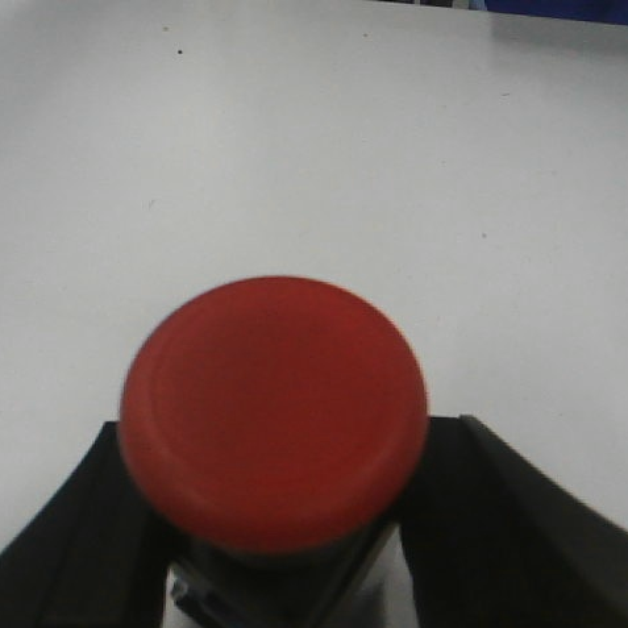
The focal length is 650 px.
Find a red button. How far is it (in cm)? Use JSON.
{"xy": [275, 408], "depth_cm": 8.0}
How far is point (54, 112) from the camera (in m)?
0.24
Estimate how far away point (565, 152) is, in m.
0.22
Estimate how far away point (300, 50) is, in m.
0.27
